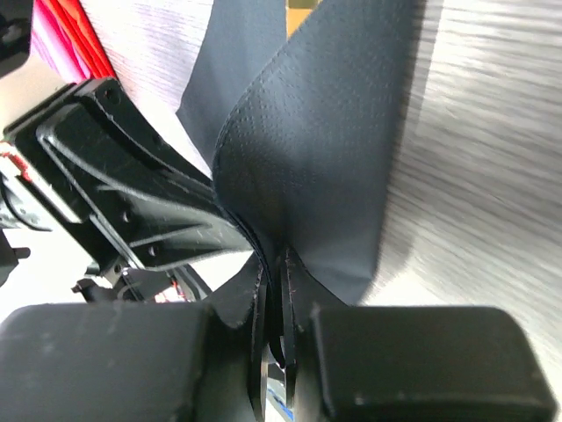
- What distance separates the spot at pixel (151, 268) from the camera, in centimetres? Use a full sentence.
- Seen from the camera, the spot at pixel (151, 268) lies at a depth of 20.6 cm.
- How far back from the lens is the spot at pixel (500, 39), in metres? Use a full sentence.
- Looking through the camera, the spot at pixel (500, 39) is about 0.075 m away.
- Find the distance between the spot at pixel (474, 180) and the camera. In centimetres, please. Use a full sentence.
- The spot at pixel (474, 180) appears at a camera distance of 9.5 cm.
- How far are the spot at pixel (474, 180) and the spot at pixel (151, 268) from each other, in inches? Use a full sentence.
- The spot at pixel (474, 180) and the spot at pixel (151, 268) sit about 7.0 in from each other.
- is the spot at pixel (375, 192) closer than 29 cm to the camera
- yes
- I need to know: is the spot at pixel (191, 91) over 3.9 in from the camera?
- yes
